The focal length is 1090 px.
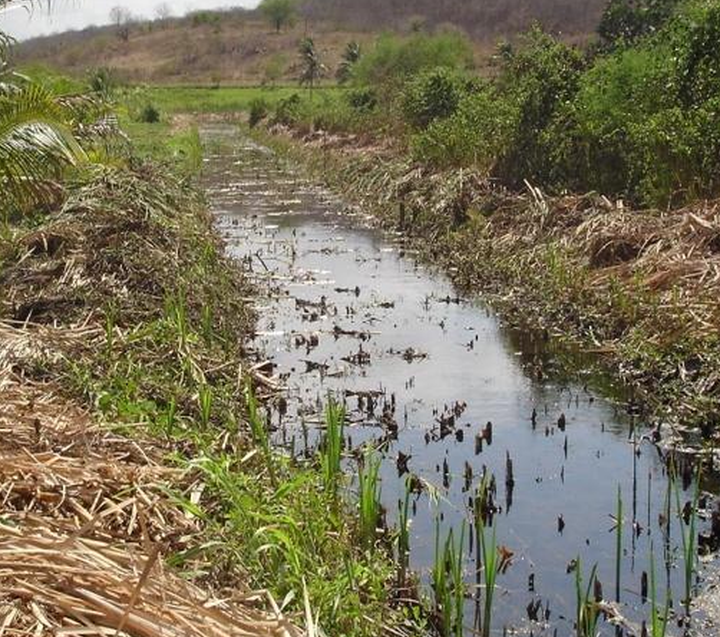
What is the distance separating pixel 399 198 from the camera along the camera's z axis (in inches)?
793

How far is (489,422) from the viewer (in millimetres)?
8516

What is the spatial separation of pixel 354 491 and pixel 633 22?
20984mm

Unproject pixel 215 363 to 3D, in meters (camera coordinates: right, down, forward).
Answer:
(-1.11, 0.35, 8.38)

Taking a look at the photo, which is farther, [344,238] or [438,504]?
[344,238]

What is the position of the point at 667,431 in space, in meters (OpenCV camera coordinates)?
(2.30, 0.84, 8.28)

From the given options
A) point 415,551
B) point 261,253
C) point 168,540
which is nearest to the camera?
point 168,540

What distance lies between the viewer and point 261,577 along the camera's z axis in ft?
16.2

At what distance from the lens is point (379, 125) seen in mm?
27637

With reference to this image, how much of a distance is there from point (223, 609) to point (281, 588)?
0.73 meters

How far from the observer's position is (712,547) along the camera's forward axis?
637 centimetres

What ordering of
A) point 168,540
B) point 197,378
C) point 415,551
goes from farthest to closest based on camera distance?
point 197,378 → point 415,551 → point 168,540

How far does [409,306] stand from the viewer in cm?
1265

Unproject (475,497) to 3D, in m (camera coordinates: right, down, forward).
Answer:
(0.71, 1.10, 6.84)

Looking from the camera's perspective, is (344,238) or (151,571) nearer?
(151,571)

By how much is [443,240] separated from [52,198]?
7196 mm

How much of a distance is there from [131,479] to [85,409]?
1.25 metres

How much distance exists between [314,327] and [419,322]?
118cm

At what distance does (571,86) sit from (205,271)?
7992 millimetres

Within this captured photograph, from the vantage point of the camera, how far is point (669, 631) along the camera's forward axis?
545cm

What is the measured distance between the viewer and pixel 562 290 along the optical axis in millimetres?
12041

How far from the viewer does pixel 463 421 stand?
8674 millimetres

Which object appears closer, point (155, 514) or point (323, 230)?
point (155, 514)
